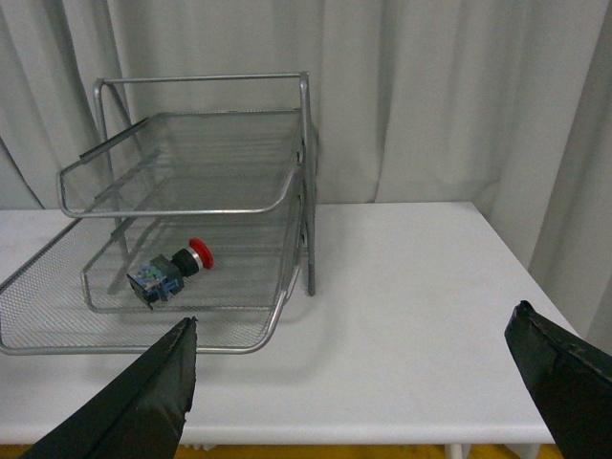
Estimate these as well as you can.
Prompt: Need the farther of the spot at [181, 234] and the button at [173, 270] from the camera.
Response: The spot at [181, 234]

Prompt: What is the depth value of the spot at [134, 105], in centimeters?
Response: 62.3 cm

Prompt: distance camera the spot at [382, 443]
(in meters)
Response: 0.350 m

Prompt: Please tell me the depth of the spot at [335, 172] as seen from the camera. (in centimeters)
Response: 69.3 cm

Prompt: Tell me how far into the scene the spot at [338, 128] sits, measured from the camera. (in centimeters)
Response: 64.7 cm

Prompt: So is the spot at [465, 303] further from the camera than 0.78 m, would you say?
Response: No

